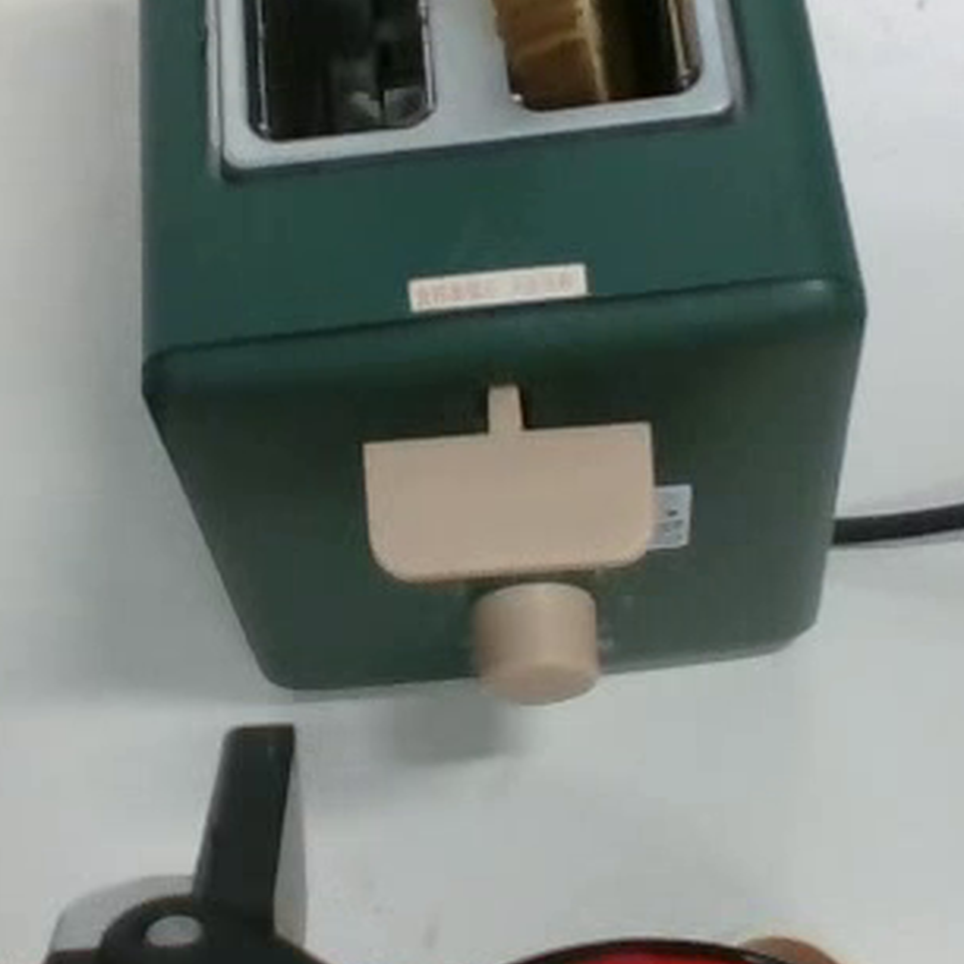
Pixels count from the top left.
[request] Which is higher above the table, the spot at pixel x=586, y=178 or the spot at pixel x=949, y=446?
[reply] The spot at pixel x=586, y=178.
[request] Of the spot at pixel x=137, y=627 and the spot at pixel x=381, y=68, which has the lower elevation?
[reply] The spot at pixel x=137, y=627.
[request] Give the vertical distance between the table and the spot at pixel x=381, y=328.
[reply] 15.8 cm.
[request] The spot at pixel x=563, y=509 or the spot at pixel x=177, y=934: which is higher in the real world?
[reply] The spot at pixel x=177, y=934.
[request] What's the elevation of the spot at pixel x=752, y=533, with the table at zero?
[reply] 7.6 cm.
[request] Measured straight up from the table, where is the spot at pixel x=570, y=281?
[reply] 16.0 cm.
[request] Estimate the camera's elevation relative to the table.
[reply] 43.3 cm.
